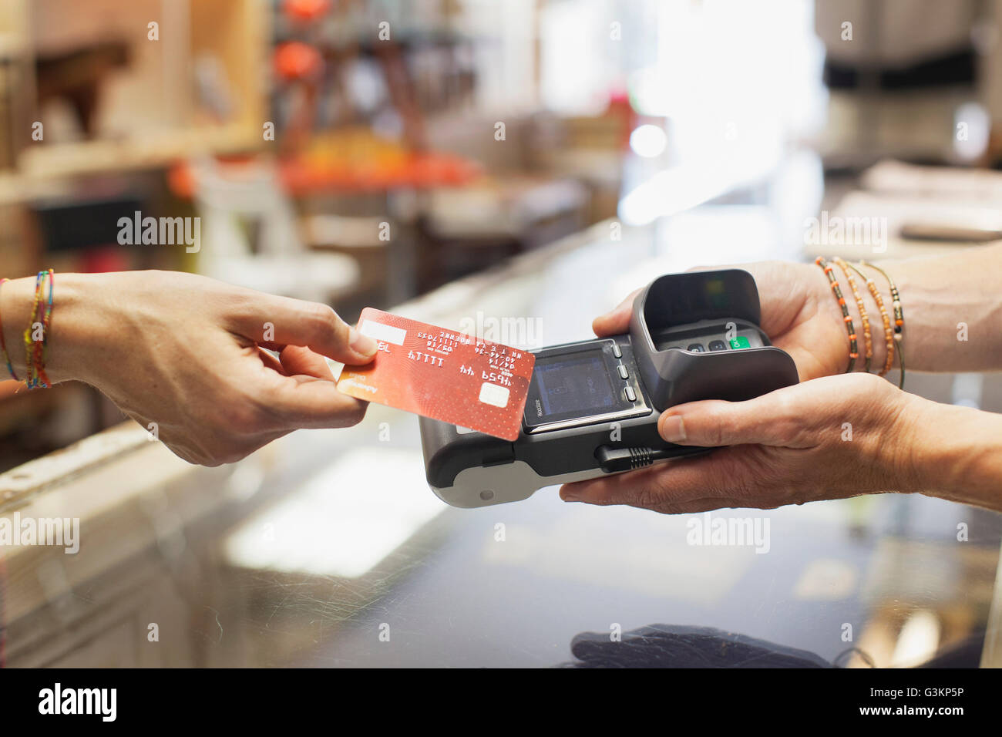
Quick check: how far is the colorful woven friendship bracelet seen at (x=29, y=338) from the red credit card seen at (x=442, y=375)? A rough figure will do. 19 cm.
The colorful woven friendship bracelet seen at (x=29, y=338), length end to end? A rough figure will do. 5 cm.
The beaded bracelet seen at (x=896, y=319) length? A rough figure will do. 7 cm.
